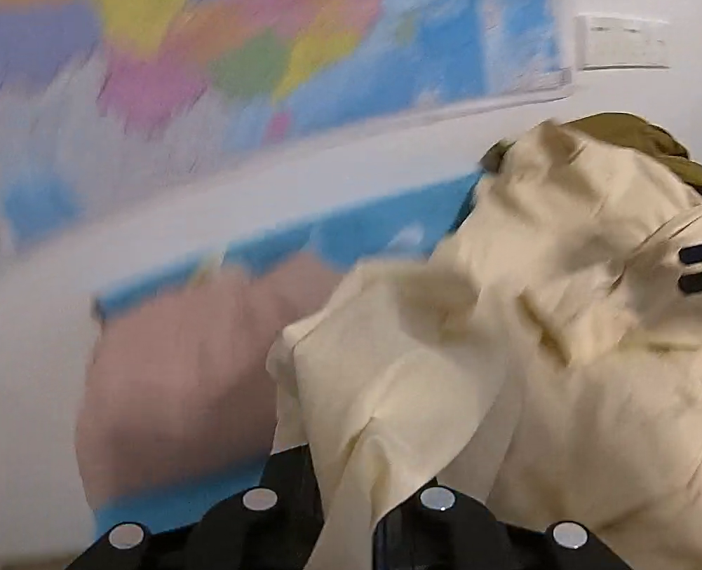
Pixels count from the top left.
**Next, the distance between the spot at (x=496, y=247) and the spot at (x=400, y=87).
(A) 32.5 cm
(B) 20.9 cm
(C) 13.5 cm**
(B)

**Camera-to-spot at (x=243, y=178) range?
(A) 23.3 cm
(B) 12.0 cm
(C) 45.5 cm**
(C)

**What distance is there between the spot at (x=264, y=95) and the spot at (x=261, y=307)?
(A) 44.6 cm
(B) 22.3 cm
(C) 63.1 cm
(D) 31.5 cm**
(B)

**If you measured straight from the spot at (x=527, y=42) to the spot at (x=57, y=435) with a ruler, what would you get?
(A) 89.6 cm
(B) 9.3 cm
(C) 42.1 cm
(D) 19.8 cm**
(A)

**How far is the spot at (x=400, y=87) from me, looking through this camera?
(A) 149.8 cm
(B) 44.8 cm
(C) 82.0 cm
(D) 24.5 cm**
(B)

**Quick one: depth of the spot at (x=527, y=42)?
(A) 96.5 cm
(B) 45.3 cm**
(B)

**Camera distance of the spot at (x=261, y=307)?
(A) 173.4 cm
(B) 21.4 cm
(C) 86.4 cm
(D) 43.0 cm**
(D)

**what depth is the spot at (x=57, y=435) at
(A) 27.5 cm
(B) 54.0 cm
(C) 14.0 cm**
(B)

